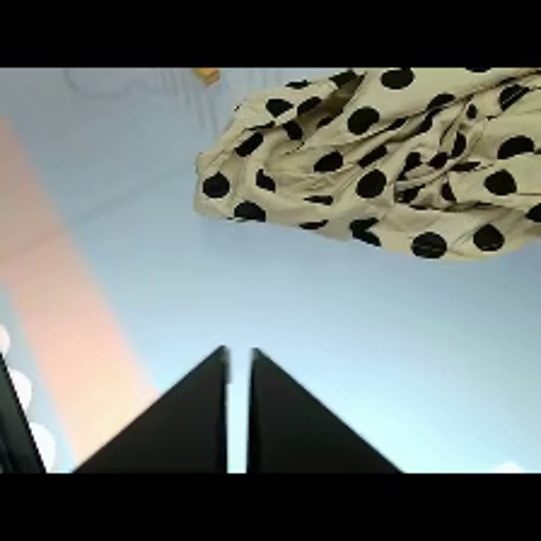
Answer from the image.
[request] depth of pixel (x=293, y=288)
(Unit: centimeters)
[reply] ~47.3 centimeters
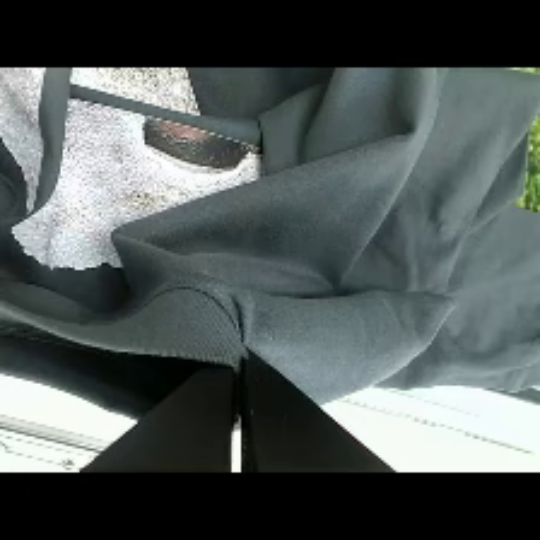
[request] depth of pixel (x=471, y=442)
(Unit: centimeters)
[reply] ~41.8 centimeters
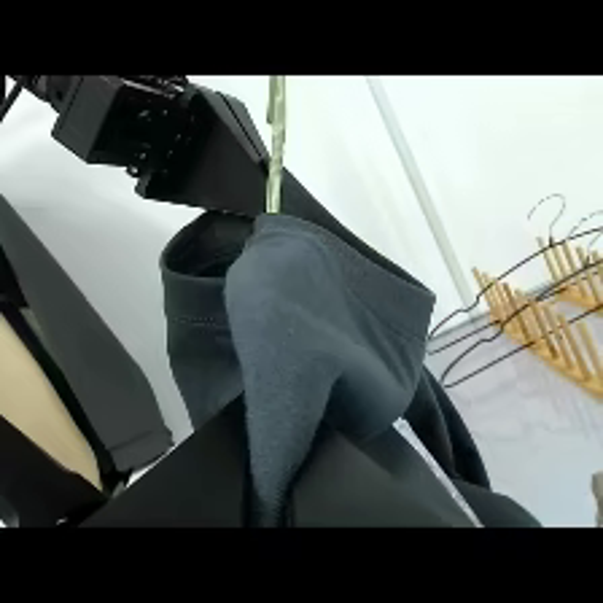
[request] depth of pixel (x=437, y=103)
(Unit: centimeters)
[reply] ~109.1 centimeters
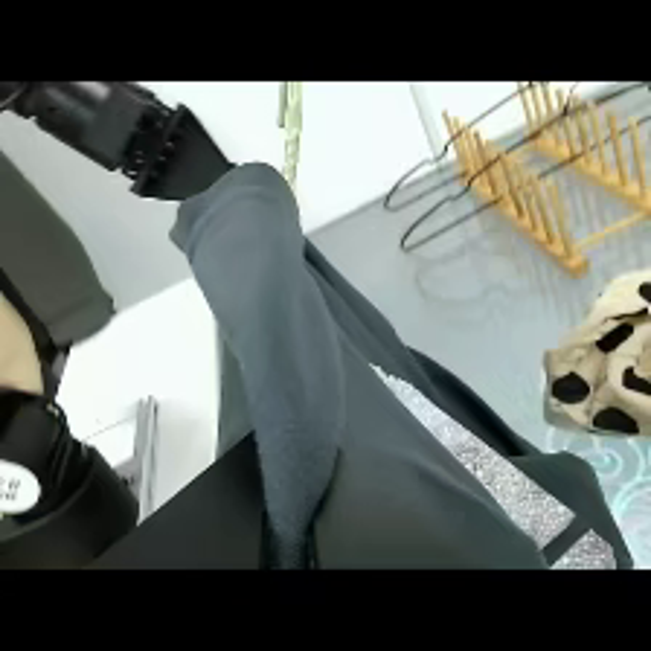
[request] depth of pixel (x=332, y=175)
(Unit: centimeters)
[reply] ~123.1 centimeters
